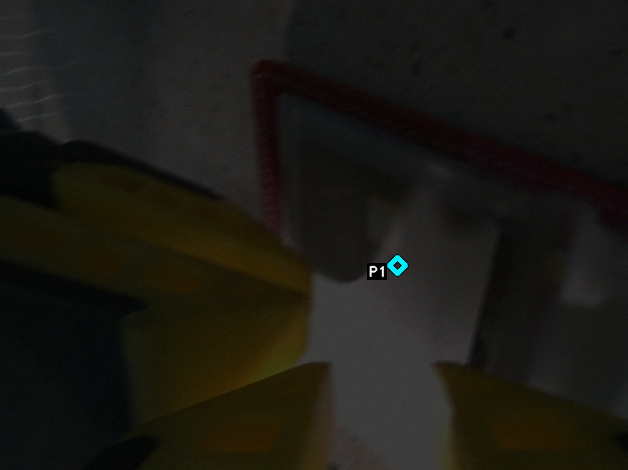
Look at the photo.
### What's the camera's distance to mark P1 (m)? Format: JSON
{"result_m": 0.103}

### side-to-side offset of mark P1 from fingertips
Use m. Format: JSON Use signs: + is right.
{"right_m": 0.003}

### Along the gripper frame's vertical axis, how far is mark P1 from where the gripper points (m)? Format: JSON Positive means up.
{"up_m": 0.016}

